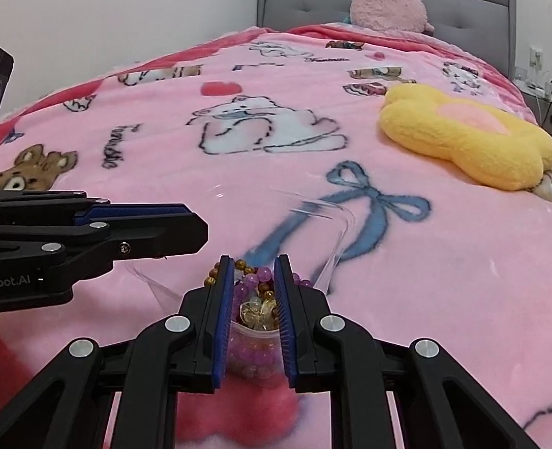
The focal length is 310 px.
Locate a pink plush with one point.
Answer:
(388,3)

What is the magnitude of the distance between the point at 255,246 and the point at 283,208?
54 mm

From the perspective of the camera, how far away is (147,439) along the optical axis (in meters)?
0.05

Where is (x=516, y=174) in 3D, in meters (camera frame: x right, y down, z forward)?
(0.300, -0.050, 0.298)

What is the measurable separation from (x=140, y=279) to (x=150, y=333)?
0.16 metres

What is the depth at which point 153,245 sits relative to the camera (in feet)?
0.40

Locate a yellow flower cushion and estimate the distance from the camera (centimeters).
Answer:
[466,138], 33.7 centimeters

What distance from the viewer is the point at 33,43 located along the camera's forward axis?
66.0 cm

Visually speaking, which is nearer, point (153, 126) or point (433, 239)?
point (433, 239)

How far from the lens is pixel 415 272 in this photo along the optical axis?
0.22 m

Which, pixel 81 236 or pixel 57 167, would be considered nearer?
pixel 81 236

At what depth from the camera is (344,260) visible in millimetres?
238

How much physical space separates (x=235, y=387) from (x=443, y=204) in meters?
0.26

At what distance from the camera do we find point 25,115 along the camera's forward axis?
51.8cm

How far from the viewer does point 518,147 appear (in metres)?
0.31

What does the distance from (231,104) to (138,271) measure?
414 millimetres

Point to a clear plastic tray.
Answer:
(347, 224)

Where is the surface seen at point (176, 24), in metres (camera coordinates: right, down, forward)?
(-0.448, -0.912, 1.166)

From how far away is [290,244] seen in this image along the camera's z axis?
0.25m

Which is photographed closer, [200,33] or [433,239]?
[433,239]
